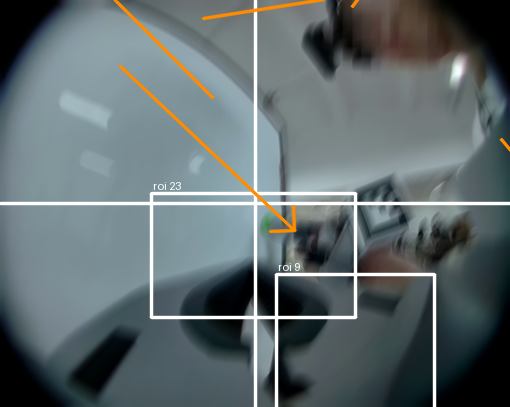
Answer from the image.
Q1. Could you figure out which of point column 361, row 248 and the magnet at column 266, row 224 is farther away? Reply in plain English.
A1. the magnet at column 266, row 224

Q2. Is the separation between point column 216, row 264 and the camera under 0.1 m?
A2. No.

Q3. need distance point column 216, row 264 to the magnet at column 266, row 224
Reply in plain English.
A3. Straight line: 0.123 m.

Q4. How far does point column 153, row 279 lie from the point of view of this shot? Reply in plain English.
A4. Maybe 0.085 m.

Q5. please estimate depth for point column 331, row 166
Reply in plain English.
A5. It's about 2.199 m away.

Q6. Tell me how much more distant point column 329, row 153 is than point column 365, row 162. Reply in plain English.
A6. Approximately 0.508 m.

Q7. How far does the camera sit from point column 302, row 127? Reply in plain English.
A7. Depth: 2.281 m.

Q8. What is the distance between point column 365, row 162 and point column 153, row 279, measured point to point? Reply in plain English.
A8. Estimated: 2.889 m.

